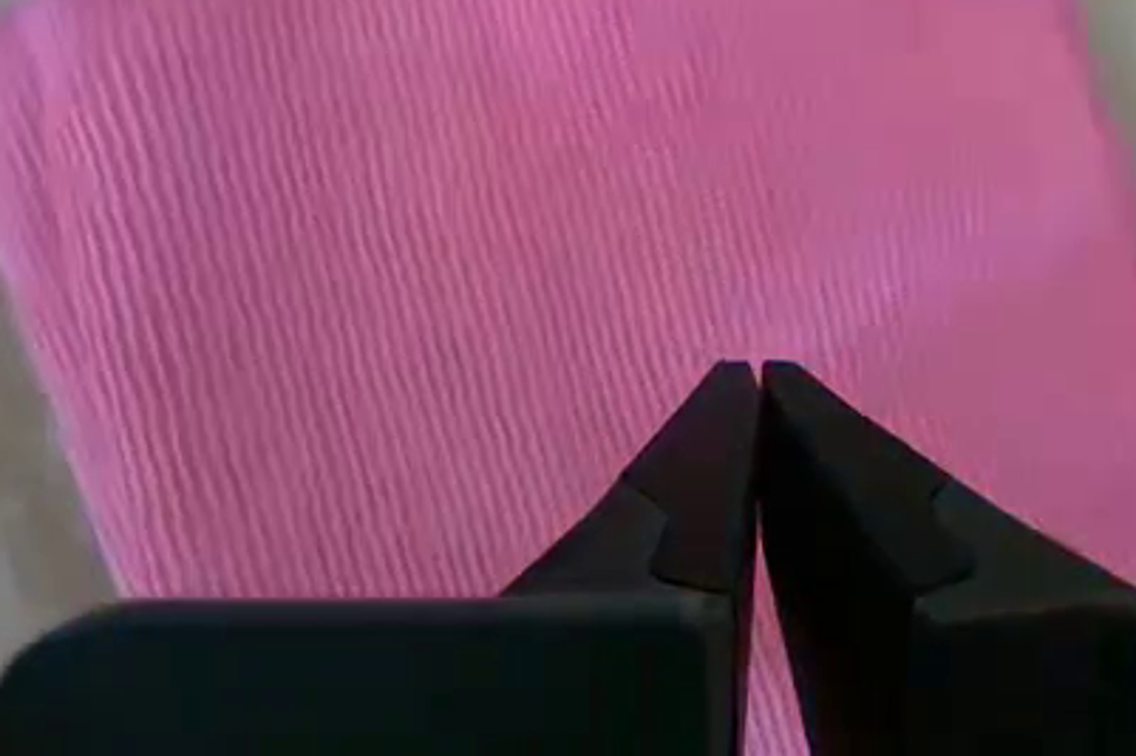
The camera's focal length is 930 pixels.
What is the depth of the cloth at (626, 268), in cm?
15.1
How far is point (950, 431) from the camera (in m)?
0.155
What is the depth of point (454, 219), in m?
0.150
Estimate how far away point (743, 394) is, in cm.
9.2
